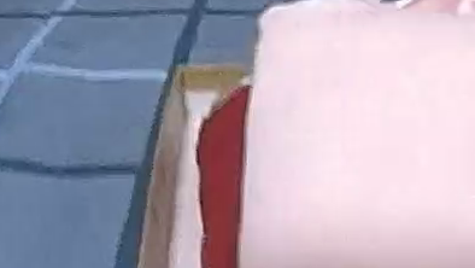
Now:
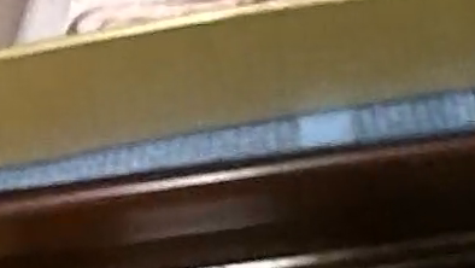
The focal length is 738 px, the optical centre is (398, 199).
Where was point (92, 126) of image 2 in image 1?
out of view
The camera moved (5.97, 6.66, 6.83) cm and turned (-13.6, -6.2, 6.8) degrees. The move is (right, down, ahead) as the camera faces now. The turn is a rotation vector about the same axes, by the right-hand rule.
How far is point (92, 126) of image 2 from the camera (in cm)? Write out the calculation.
Same point in image 1: out of view, so can't triangulate
Depth ≈ 14.6 cm
